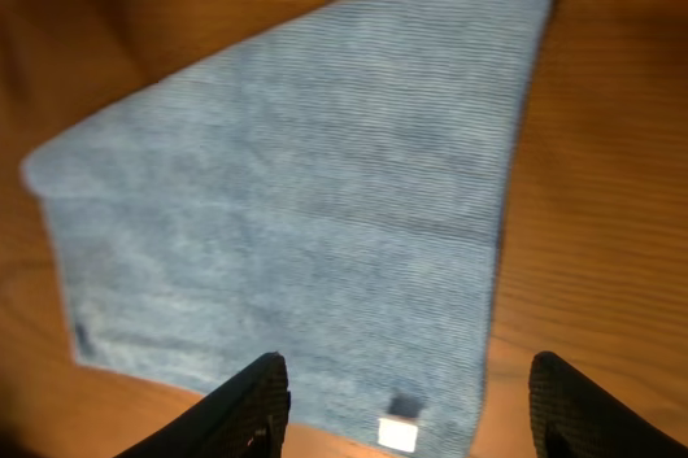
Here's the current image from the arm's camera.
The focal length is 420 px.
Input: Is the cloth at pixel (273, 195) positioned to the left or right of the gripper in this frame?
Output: Left
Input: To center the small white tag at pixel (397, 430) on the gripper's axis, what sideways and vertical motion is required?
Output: Left: 0.004 m, then down: 0.145 m
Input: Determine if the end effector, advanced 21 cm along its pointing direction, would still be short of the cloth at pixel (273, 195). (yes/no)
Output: No
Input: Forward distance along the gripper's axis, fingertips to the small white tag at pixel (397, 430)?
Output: Around 0.111 m
